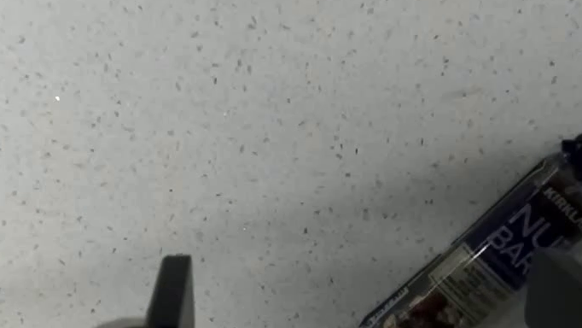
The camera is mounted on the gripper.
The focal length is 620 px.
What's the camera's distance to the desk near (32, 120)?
Approximately 29.8 cm.
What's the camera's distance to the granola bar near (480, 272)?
Approximately 28.9 cm.
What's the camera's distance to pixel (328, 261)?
Approximately 31.0 cm.
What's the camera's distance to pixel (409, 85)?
Approximately 29.2 cm.
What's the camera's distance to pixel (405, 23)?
Approximately 28.7 cm.
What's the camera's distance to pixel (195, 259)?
Approximately 31.1 cm.
